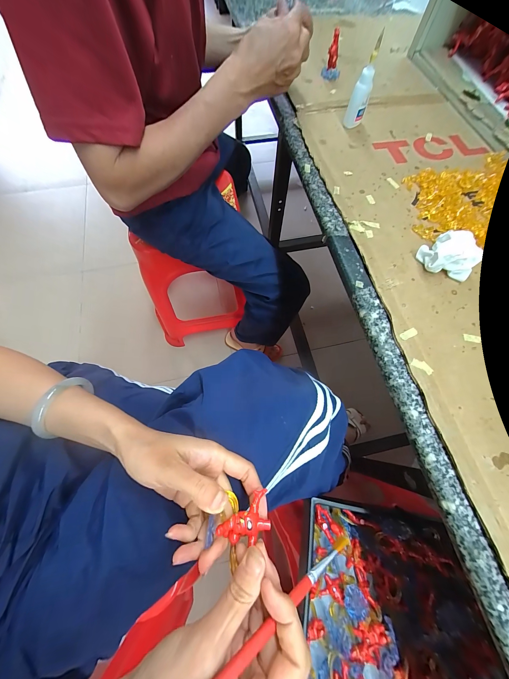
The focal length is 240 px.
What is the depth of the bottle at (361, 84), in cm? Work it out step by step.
Endpoints: (383, 28), (349, 129)
True size ≈ 14.7 cm
Size in the image = sqrt((383 - 349)^2 + (129 - 28)^2) = 107 px
Depth = focal length * true size / size in the image = 240 * 14.7 / 107 = 33.0 cm
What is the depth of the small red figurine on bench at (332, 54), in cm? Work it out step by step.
Endpoints: (335, 28), (333, 81)
True size ≈ 8.6 cm
Size in the image = sqrt((335 - 333)^2 + (81 - 28)^2) = 53 px
Depth = focal length * true size / size in the image = 240 * 8.6 / 53 = 38.9 cm
